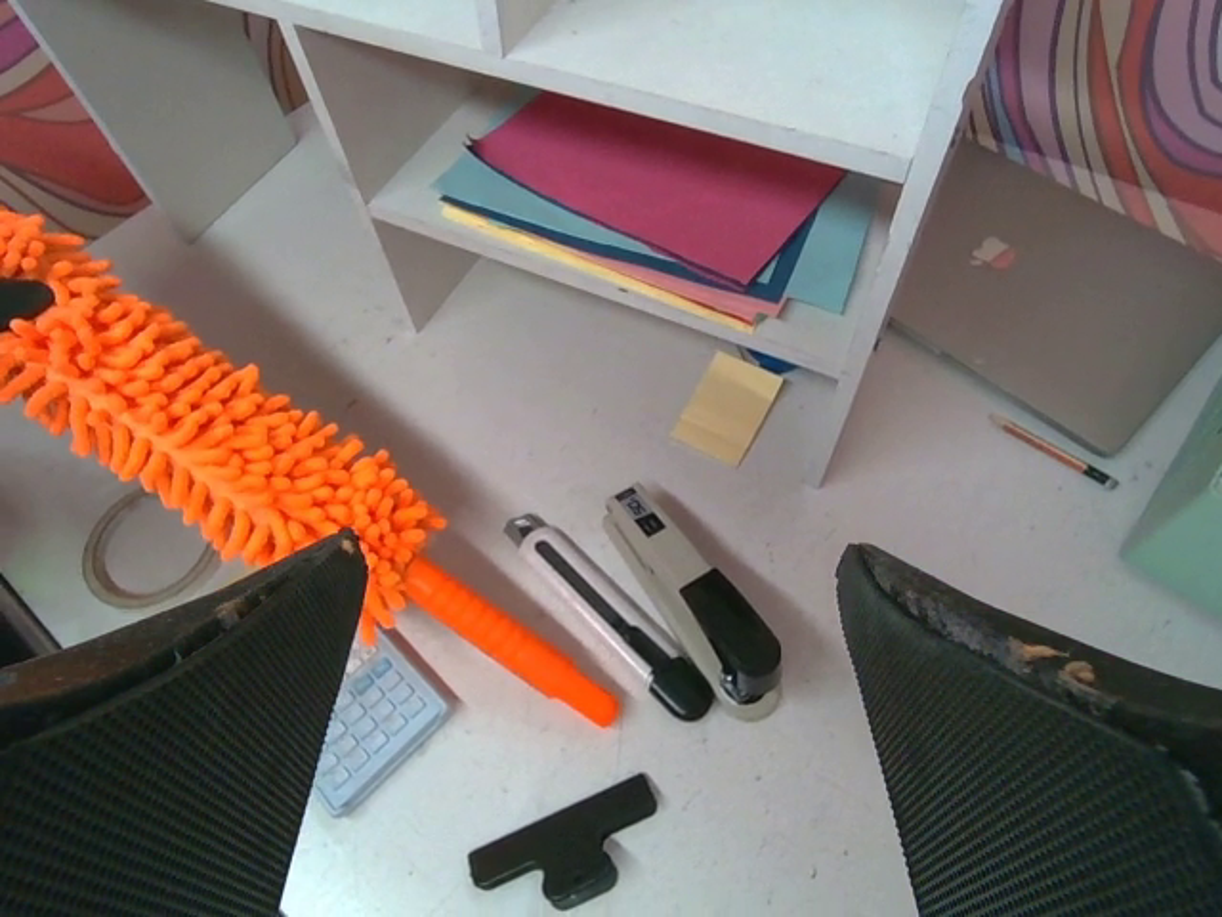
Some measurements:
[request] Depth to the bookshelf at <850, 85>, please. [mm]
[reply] 309
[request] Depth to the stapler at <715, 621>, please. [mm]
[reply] 395
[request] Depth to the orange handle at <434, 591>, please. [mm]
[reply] 409
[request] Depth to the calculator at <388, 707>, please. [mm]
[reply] 420
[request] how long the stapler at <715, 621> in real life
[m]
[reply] 0.149
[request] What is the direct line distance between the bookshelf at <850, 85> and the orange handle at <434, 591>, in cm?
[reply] 31.3
